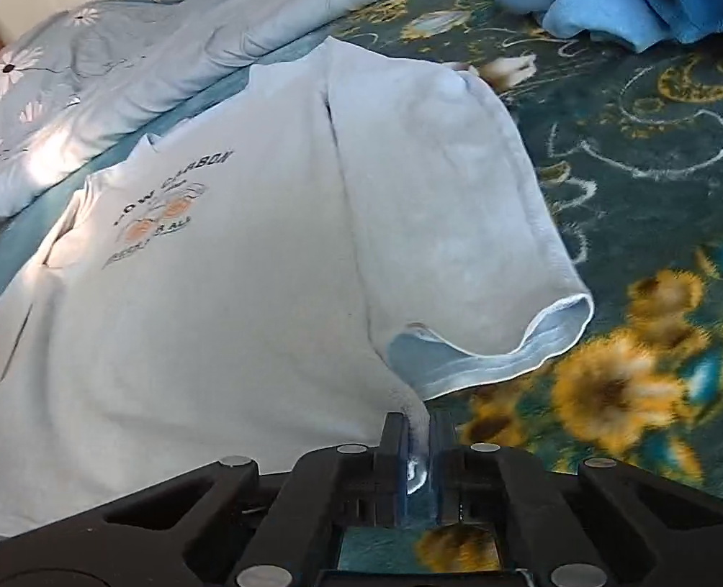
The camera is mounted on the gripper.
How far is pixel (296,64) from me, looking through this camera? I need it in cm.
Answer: 50.8
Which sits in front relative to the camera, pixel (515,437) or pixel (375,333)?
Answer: pixel (515,437)
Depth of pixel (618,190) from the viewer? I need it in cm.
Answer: 21.0
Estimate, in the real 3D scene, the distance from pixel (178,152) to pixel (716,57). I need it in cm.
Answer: 47.0
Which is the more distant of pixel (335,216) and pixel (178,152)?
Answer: pixel (178,152)
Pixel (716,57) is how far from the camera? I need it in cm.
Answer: 24.3
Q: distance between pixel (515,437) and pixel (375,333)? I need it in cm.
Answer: 6.3
